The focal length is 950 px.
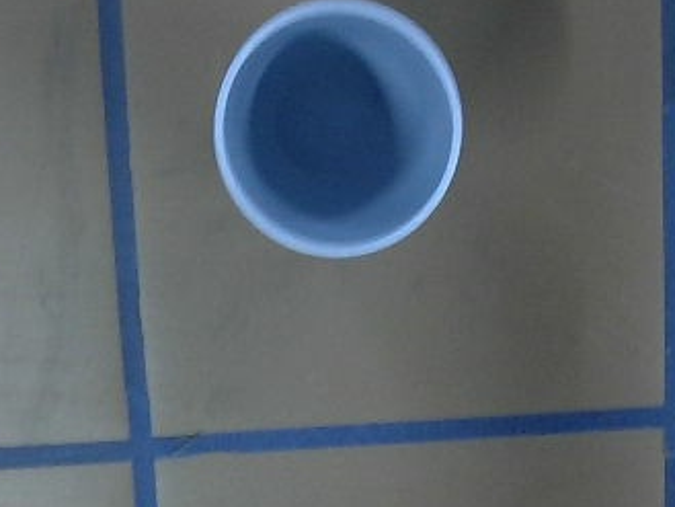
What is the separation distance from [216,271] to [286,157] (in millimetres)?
58

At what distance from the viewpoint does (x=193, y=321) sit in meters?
0.411

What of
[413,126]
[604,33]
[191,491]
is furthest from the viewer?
[191,491]

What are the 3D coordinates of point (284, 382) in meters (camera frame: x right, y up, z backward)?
(-0.023, -0.056, -0.416)

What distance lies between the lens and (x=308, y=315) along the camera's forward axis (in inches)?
16.22

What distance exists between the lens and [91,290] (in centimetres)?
40.7

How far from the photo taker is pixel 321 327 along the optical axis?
1.355 ft

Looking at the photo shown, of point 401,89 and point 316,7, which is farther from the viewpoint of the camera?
point 401,89

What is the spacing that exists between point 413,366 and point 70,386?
149 millimetres

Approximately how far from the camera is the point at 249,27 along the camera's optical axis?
39.1 centimetres

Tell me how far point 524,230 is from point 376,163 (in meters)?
0.071

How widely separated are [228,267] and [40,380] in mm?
95

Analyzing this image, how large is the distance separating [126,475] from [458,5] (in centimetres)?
24.8

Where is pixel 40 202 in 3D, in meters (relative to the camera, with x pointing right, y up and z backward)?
(-0.125, 0.022, -0.400)

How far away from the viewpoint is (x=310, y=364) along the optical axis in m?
0.415

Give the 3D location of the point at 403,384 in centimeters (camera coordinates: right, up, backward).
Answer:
(2.9, -5.7, -41.8)

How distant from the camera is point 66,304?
407 millimetres

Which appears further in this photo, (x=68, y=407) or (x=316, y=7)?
(x=68, y=407)

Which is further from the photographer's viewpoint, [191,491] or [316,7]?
[191,491]

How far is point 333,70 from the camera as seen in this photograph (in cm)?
39.2

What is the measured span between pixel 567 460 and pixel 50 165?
25.9cm

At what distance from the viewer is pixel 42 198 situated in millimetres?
399

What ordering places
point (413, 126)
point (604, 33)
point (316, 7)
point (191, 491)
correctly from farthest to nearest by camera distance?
point (191, 491)
point (604, 33)
point (413, 126)
point (316, 7)
